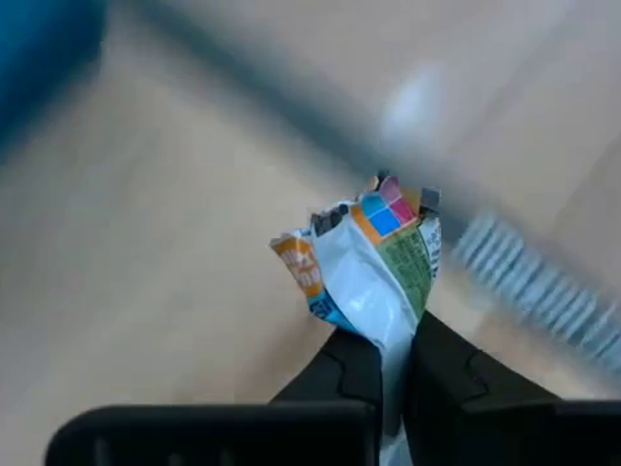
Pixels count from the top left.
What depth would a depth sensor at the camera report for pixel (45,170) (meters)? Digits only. 0.139
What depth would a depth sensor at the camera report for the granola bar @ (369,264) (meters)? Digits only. 0.086
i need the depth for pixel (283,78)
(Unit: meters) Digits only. 0.152
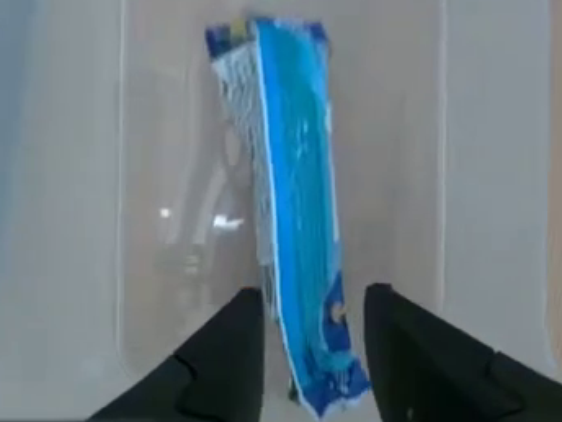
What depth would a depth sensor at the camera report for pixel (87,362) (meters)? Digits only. 0.191
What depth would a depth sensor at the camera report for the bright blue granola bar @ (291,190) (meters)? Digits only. 0.138
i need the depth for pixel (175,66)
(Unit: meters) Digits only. 0.194
